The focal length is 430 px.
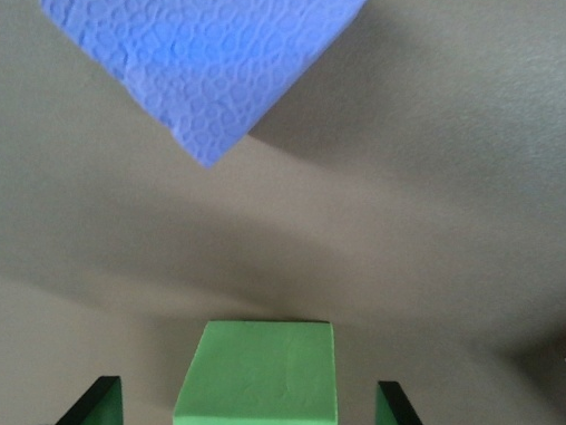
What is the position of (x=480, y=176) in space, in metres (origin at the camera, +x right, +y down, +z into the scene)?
(0.077, -0.014, 0.171)

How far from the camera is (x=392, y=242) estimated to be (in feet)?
0.603

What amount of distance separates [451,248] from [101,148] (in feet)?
0.501

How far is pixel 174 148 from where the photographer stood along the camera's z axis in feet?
0.584

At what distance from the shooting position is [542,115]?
0.161 m

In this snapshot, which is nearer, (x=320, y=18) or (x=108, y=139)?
(x=320, y=18)

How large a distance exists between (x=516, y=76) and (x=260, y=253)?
0.120 m

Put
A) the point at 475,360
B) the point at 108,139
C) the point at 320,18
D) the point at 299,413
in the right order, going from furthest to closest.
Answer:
the point at 475,360 → the point at 108,139 → the point at 299,413 → the point at 320,18

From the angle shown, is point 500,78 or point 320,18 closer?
point 320,18

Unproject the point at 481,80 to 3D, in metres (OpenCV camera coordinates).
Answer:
(0.072, -0.047, 0.159)

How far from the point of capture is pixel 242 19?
103mm

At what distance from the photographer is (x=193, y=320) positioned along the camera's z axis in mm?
207

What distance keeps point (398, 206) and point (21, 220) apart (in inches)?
6.65

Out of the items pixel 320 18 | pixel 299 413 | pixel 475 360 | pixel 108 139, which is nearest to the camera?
pixel 320 18

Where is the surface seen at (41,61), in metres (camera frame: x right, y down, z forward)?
(-0.095, -0.059, 0.171)

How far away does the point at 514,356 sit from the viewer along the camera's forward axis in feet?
0.649

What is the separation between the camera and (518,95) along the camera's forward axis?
0.524ft

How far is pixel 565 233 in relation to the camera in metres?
0.176

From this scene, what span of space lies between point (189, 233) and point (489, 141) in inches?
5.02

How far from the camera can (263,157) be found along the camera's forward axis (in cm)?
17.6

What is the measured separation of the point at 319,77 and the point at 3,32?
0.404 feet

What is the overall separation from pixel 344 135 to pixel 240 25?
7.6 cm

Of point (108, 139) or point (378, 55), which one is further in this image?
point (108, 139)
